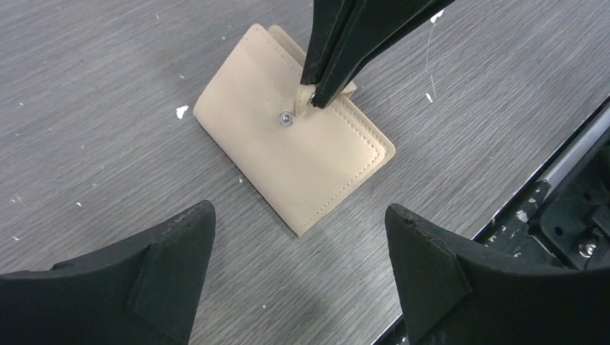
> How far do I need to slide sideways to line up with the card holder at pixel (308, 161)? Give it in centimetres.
0.4 right
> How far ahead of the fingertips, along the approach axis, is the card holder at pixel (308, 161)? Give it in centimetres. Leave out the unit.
3.3
